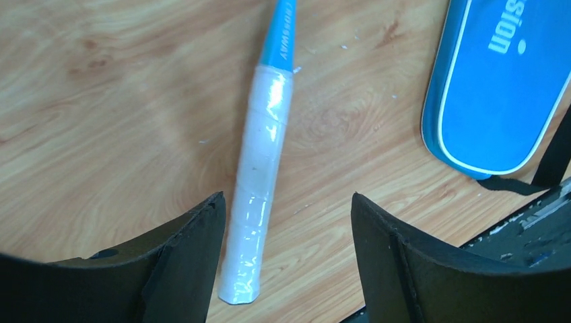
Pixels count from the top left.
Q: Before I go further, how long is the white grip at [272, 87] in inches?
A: Lengthwise, the white grip at [272, 87] comes in at around 6.3 inches.
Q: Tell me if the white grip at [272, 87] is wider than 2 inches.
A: No
